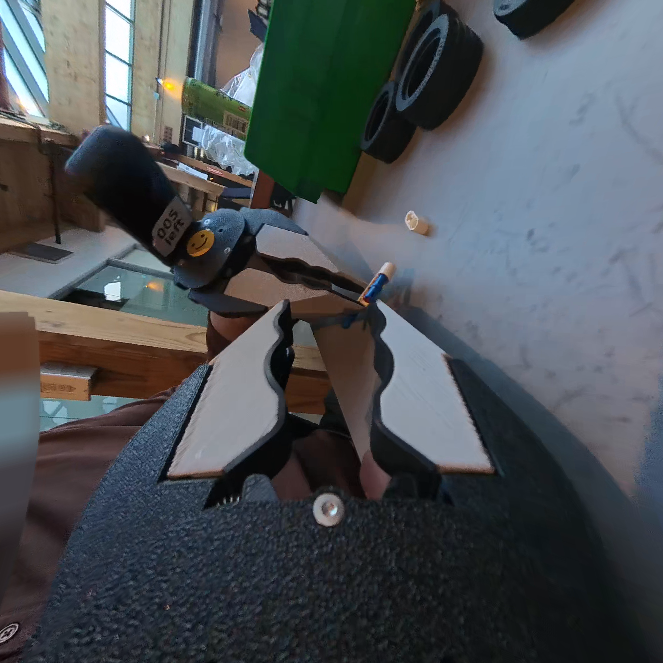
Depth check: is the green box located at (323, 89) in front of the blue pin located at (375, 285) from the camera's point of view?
no
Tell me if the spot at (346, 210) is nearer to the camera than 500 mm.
yes
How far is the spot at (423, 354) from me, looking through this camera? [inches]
4
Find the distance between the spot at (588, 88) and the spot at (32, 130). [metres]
5.22
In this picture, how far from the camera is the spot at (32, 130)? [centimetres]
321
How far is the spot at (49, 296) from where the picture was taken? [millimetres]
2910
